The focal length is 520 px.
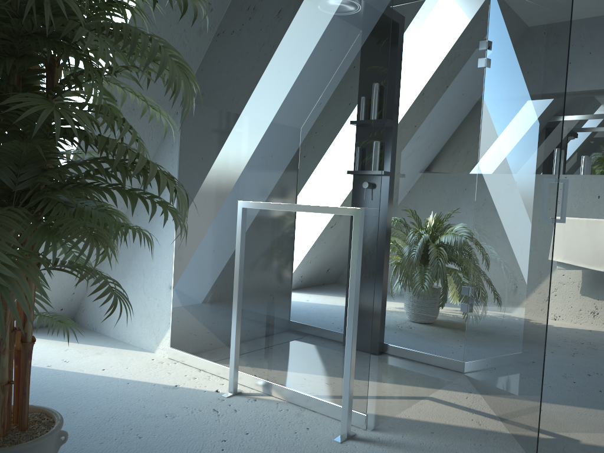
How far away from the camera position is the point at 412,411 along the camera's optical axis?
225 centimetres

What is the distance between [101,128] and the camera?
2.55 metres

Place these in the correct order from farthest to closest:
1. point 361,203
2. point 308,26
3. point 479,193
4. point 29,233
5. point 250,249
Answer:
point 479,193 > point 250,249 > point 308,26 > point 361,203 > point 29,233

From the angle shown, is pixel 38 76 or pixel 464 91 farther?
pixel 464 91

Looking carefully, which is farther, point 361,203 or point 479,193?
point 479,193

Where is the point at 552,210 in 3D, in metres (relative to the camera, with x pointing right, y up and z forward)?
(0.86, 0.06, 1.81)

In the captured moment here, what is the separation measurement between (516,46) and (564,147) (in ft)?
8.38

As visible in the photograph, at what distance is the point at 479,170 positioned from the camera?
2.74m

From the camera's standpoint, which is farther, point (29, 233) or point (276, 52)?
point (276, 52)

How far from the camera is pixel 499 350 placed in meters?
2.27

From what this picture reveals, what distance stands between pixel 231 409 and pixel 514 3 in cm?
216

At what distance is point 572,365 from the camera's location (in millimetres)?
3079

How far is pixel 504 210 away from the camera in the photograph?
7.60ft

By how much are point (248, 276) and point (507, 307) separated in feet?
3.75

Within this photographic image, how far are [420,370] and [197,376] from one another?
119cm

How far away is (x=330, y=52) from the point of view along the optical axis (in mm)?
2140

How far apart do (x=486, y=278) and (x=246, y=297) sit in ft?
3.78

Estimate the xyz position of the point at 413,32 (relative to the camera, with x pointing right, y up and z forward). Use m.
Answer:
(0.64, 1.11, 3.01)

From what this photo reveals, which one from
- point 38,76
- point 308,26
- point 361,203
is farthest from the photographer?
point 308,26

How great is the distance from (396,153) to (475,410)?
147 cm

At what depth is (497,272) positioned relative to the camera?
92.7 inches

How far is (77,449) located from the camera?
176 cm

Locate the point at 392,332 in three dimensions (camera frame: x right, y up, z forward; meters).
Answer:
(0.53, -0.63, 3.09)
